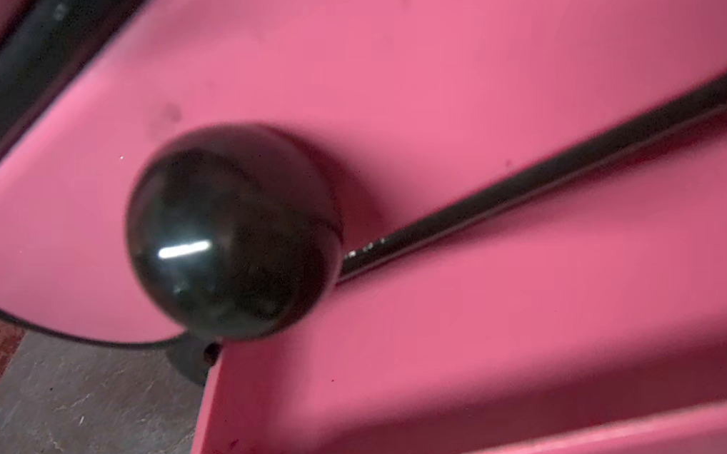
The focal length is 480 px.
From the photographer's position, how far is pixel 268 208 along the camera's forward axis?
71 millimetres

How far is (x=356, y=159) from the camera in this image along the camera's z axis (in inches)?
3.25

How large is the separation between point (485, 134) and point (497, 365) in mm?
69

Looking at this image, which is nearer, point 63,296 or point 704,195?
point 704,195

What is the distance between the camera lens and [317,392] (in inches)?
6.50

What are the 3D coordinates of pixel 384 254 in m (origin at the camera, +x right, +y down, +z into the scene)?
(0.005, 0.006, 0.101)

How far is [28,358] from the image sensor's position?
48.2 cm

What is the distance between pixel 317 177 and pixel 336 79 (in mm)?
14

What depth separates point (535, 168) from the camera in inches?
3.13

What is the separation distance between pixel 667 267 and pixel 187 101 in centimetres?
10.3

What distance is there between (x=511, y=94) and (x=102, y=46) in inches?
2.20

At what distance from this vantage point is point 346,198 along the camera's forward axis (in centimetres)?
9.0

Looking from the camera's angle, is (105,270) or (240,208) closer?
(240,208)

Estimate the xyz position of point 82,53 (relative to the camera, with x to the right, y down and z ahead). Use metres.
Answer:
(-0.037, -0.021, 0.077)

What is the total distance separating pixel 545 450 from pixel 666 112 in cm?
5.3

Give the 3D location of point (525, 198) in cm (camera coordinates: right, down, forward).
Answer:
(3.0, -0.5, 8.6)

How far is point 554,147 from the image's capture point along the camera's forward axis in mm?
76

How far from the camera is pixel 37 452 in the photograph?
0.36 m

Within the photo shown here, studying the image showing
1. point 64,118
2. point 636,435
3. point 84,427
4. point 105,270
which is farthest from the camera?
point 84,427

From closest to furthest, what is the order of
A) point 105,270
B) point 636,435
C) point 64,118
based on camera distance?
point 636,435, point 64,118, point 105,270

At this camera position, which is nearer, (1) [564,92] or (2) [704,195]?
(1) [564,92]

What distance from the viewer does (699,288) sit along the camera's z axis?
0.10m
